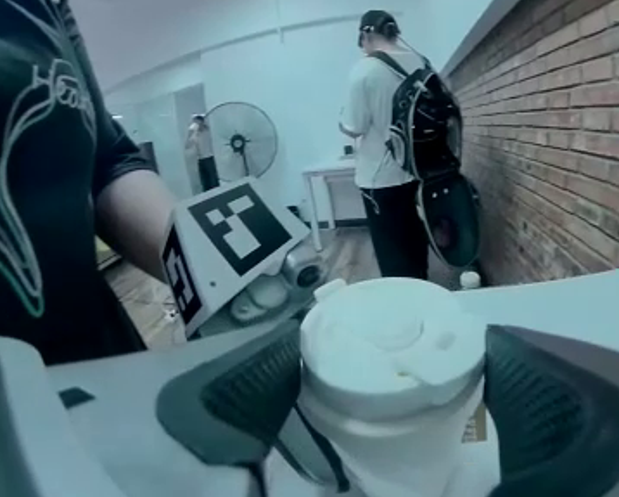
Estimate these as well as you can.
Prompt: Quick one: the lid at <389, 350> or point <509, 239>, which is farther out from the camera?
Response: point <509, 239>

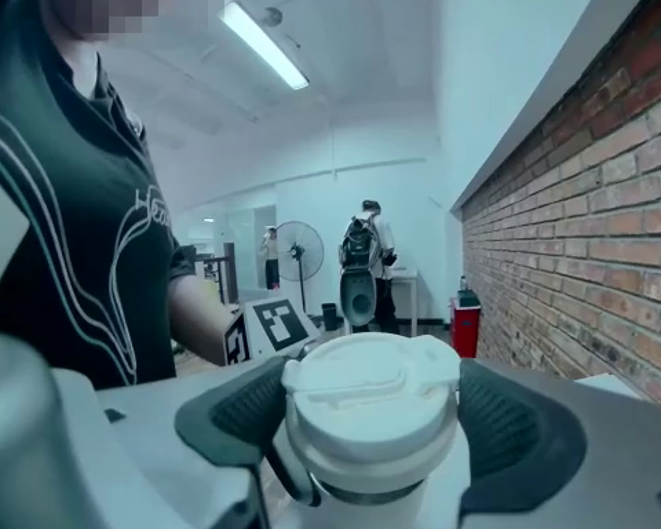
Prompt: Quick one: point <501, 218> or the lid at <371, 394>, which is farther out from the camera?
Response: point <501, 218>

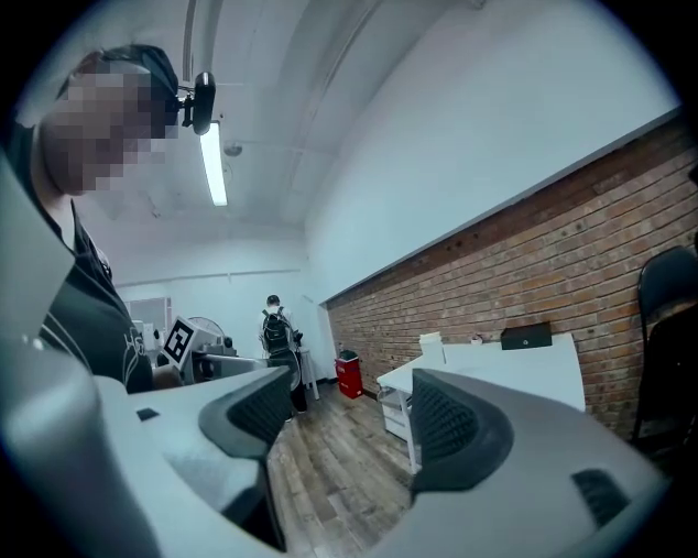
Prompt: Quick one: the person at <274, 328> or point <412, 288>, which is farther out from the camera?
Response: person at <274, 328>

